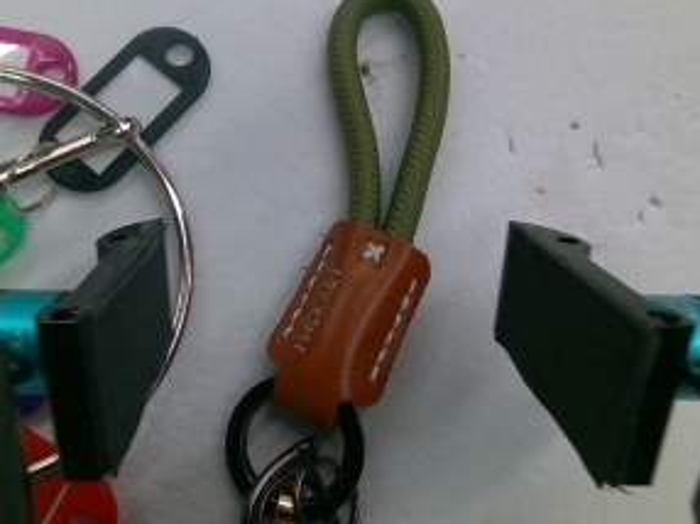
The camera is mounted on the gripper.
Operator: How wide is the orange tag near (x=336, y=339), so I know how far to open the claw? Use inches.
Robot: 0.9 inches
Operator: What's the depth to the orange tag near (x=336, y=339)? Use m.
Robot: 0.102 meters
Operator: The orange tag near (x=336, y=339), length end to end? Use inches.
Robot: 1.6 inches
